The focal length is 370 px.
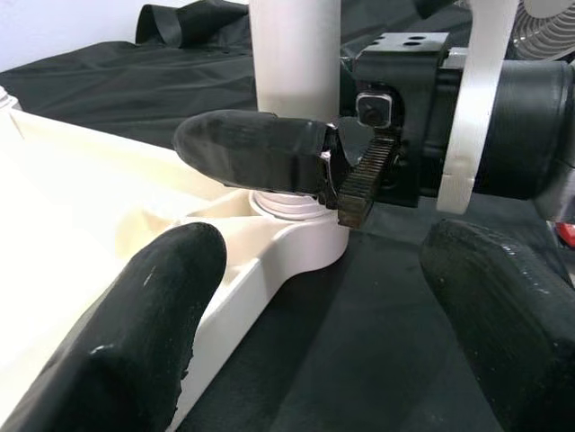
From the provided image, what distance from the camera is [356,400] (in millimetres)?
163

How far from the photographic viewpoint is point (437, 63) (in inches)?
4.40

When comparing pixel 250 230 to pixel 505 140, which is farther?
pixel 250 230

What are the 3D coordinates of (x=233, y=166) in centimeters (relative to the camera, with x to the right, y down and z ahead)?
(-2.1, -1.8, 13.1)

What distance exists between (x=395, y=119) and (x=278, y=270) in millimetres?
106

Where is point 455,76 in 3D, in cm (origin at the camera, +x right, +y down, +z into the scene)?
(5.0, -4.3, 11.1)

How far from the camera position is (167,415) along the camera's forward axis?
6.7 centimetres

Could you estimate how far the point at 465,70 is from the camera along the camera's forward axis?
0.11m

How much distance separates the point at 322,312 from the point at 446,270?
120 millimetres

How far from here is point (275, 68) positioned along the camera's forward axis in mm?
147

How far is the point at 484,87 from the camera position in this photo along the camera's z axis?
0.344 ft

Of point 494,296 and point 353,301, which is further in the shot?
point 353,301

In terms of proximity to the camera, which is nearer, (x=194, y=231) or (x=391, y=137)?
(x=194, y=231)

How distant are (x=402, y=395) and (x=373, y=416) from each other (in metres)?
0.02

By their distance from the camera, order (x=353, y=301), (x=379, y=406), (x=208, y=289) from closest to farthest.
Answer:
1. (x=208, y=289)
2. (x=379, y=406)
3. (x=353, y=301)

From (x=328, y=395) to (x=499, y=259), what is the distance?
12.1cm

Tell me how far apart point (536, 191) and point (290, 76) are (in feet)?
0.32

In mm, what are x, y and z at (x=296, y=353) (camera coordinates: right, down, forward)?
(3, 68, 183)

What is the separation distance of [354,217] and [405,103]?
4.1cm

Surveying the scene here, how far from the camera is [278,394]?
0.17m

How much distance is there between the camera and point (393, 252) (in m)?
0.23

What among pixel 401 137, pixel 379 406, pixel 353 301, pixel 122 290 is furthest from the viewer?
pixel 353 301

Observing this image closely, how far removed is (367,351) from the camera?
180 mm
